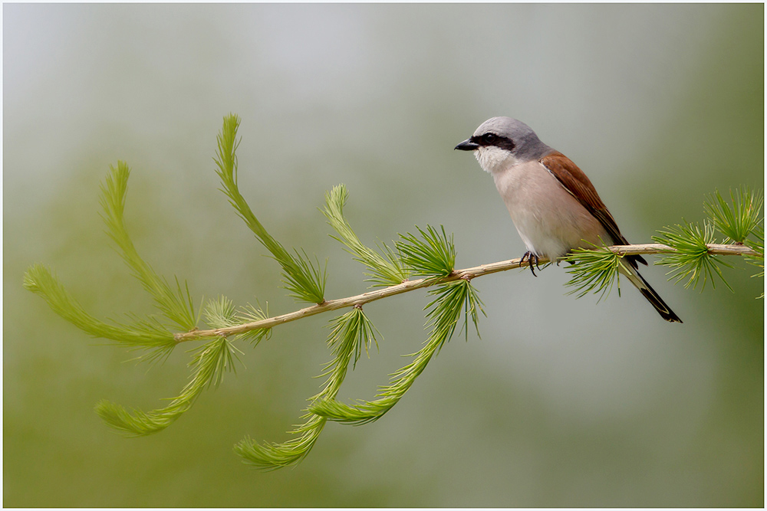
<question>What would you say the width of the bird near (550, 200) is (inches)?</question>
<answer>Just about 2 inches.</answer>
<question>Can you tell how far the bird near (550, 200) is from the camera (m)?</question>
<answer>It's about 0.46 metres away.</answer>
